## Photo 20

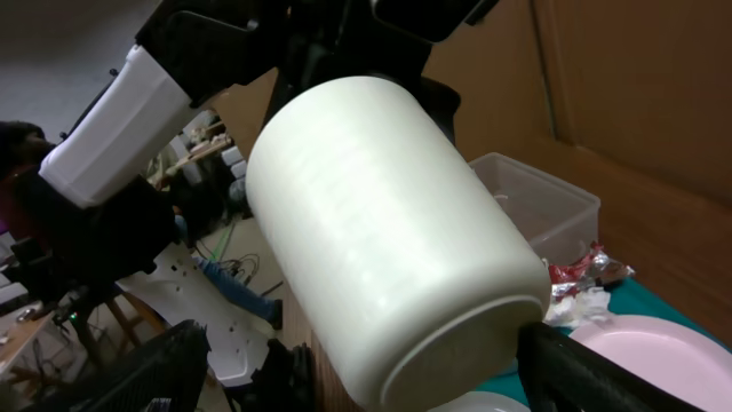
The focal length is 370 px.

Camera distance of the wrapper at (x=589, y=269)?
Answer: 53.1 cm
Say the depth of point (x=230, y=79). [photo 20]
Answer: 24.1 cm
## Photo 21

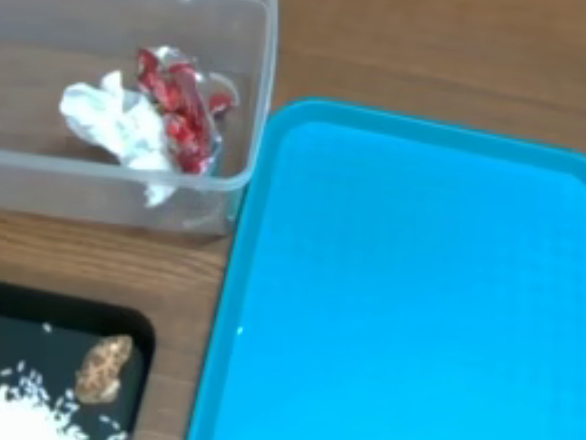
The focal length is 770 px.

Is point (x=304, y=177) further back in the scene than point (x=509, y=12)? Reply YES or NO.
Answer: NO
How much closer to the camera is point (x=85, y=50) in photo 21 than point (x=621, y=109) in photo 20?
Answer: 9.8 cm
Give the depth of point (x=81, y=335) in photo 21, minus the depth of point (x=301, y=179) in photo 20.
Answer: 43.2 cm
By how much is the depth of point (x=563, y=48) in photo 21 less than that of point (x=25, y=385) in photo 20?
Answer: 152.9 cm
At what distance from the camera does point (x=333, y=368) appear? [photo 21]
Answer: 53.9 cm
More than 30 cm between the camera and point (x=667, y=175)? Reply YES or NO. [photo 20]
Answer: YES
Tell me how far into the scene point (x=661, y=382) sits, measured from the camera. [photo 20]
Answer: 42.3 cm
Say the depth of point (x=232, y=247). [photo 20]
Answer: 330.6 cm
